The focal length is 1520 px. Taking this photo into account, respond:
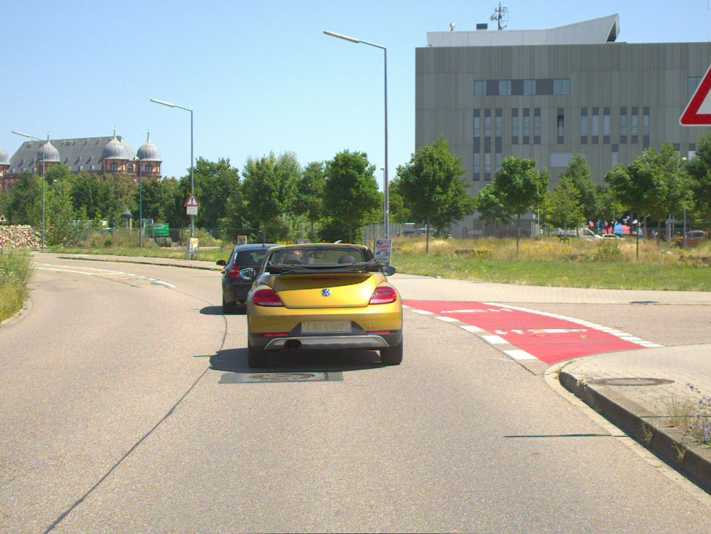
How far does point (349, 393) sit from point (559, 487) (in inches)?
211

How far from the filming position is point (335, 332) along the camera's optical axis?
16.2 m

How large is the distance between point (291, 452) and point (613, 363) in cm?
690

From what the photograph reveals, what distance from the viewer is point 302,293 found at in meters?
16.5

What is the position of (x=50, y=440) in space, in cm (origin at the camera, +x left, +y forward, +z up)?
(225, 1124, -127)

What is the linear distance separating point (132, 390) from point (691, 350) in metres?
7.12

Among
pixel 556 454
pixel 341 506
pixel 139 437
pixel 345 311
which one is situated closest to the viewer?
pixel 341 506

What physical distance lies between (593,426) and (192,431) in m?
3.09

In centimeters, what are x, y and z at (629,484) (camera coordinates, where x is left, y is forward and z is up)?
(-165, 918, -130)

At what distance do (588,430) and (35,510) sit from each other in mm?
4857

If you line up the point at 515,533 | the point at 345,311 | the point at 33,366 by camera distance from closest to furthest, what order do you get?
1. the point at 515,533
2. the point at 345,311
3. the point at 33,366

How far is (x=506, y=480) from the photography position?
9359 millimetres

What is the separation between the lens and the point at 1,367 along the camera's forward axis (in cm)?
1793

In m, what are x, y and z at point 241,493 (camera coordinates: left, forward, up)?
(0.66, 8.83, -1.30)

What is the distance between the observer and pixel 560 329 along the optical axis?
23.1 metres

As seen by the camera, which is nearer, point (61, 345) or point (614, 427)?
point (614, 427)

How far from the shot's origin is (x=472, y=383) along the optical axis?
597 inches

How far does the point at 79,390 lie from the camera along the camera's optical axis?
1493 cm

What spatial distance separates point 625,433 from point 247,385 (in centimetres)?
494

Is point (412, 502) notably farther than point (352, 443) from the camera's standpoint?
No

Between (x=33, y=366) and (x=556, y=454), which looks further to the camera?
(x=33, y=366)

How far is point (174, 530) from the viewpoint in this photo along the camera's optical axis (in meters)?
7.68

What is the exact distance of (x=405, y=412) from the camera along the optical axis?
12909mm
